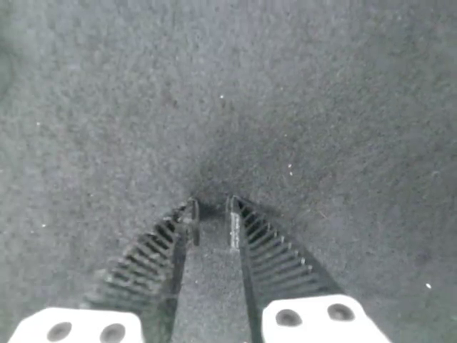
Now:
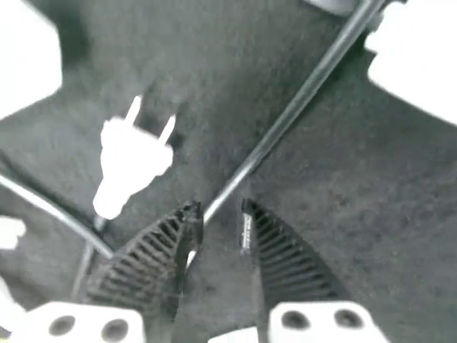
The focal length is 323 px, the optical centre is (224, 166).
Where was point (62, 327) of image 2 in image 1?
on the gripper
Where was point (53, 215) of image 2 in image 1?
out of view
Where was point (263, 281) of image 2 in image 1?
on the gripper
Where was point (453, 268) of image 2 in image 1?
[26, 275]
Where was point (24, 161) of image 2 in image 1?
out of view
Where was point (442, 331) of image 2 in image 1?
out of view
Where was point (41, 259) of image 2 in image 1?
out of view
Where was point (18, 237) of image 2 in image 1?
out of view
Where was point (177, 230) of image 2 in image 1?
on the gripper
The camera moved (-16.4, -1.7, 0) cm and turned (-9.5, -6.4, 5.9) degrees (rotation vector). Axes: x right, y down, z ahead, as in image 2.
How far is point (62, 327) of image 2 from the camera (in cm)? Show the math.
Match in image 1: it moves with the camera, so can't triangulate
Depth by eye ≈ 7.5 cm
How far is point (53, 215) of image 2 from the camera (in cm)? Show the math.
Match in image 1: out of view, so can't triangulate
Depth by eye ≈ 14.9 cm
